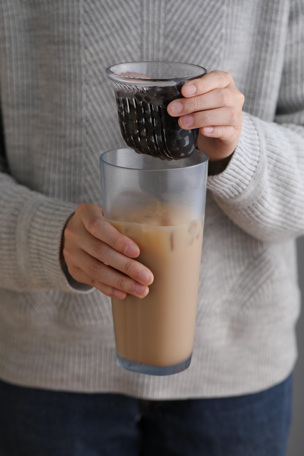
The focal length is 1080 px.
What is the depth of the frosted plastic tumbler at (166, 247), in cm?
88.4
